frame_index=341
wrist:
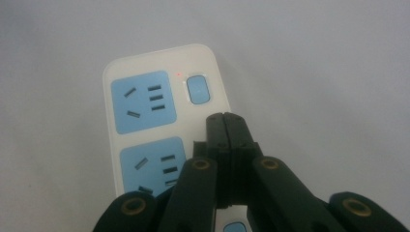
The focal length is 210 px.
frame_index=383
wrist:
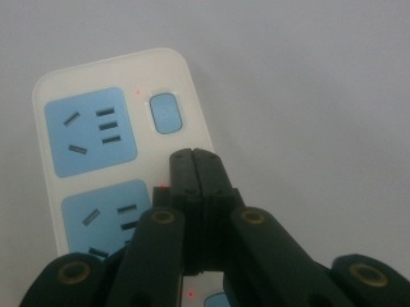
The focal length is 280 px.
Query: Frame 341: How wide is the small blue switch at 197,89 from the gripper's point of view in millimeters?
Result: 11 millimeters
